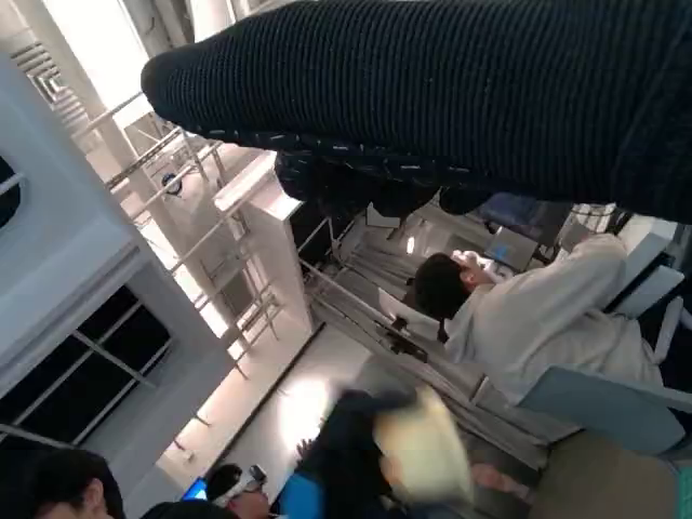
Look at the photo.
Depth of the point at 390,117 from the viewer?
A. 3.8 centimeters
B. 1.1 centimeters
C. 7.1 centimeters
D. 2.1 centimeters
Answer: C
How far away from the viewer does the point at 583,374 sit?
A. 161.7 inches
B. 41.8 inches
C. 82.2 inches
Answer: B
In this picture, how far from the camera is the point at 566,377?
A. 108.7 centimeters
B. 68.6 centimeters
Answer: A
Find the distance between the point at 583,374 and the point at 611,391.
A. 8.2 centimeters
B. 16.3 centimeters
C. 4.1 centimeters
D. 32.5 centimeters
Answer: A
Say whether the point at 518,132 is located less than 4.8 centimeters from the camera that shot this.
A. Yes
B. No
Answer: B
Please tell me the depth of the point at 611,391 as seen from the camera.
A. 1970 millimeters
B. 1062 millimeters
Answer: B
